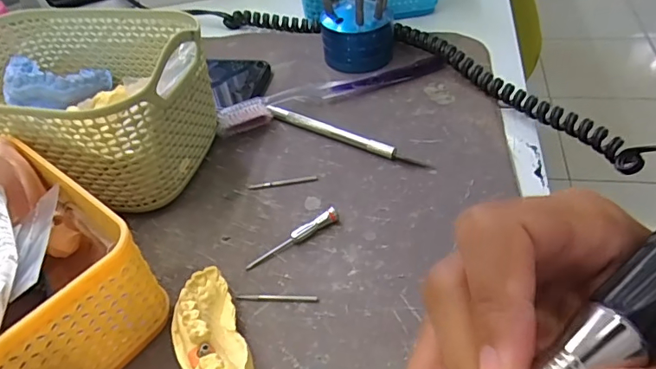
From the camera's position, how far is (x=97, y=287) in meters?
0.199

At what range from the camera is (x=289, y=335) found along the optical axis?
0.770 ft

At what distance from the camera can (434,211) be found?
0.282 m

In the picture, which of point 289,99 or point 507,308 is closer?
point 507,308

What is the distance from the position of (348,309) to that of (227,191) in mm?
116

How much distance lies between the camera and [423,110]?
35.3 centimetres

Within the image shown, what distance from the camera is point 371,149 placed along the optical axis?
321 mm

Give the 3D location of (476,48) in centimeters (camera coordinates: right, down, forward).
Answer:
(13.0, -11.9, 42.2)

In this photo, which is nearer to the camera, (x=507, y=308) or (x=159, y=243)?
(x=507, y=308)

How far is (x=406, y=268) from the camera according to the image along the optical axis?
0.257 m

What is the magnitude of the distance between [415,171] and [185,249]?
148 mm

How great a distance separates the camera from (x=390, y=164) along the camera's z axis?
31.5cm

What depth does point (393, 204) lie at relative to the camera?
0.952 ft

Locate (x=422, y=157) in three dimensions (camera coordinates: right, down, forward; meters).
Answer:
(0.063, -0.018, 0.318)

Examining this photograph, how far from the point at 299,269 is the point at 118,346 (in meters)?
0.094

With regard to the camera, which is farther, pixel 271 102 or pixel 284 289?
pixel 271 102

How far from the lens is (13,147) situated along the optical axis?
0.841 feet

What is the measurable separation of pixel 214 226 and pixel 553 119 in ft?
0.740

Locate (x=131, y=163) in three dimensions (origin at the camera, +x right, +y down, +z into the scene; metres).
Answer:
(-0.107, -0.012, 0.266)

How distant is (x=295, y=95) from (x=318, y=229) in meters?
0.131

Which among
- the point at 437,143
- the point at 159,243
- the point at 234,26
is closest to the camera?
the point at 159,243

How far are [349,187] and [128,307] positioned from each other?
145 millimetres

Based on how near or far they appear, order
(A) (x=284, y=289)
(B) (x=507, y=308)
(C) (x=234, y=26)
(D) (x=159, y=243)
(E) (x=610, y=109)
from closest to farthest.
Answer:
(B) (x=507, y=308) < (A) (x=284, y=289) < (D) (x=159, y=243) < (C) (x=234, y=26) < (E) (x=610, y=109)
